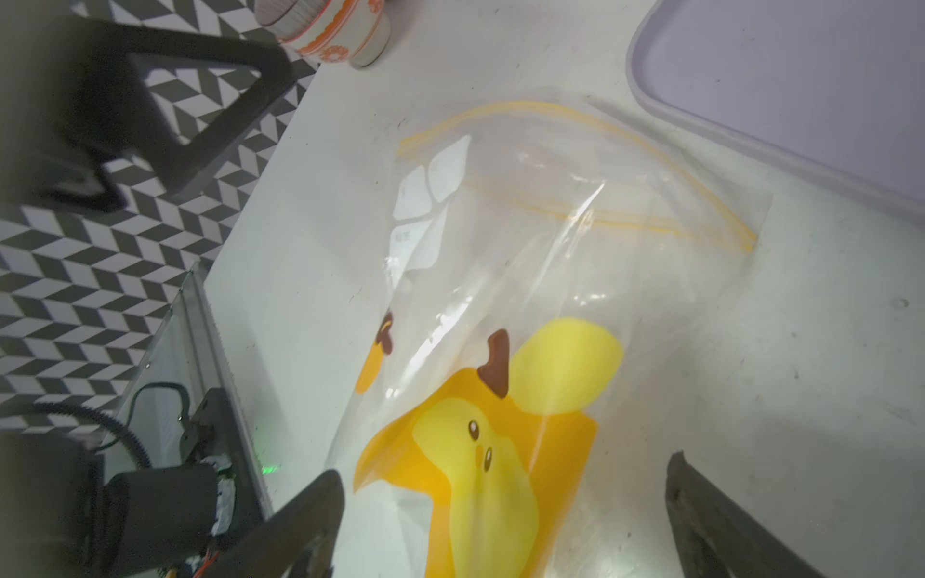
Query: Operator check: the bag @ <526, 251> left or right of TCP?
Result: right
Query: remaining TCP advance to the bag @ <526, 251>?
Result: about 10.2 centimeters
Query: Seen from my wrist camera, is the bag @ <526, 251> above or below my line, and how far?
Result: 3.1 centimeters up
